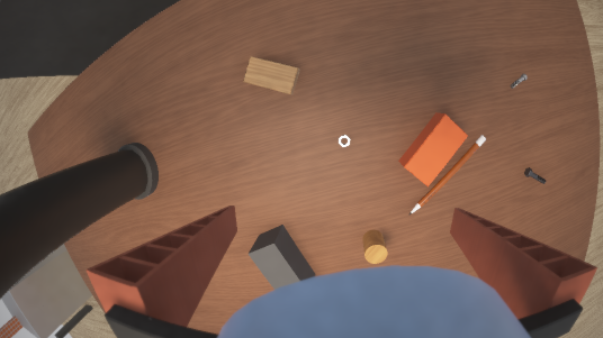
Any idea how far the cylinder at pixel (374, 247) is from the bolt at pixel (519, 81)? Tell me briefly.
roughly 30 centimeters
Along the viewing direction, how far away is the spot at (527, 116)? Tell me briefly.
Estimated at 26 centimeters.
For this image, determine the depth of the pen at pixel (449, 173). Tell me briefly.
The camera is 29 centimeters from the pen at pixel (449, 173).
